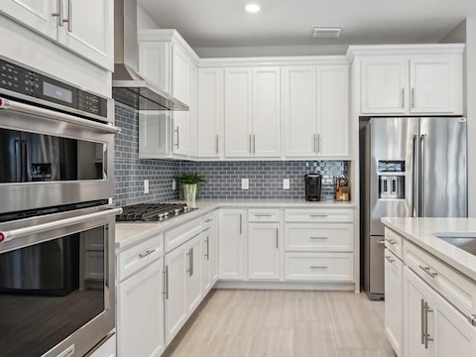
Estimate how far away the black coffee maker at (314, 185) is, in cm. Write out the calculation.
Opposite edges: (313, 172), (313, 201)
Real size ~ 32.3 cm
Size in the image = 201 - 172 = 29 px
Focal length ~ 350 px
Distance from the camera = focal length * real size / size in the image = 350 * 32.3 / 29 = 389.8 cm
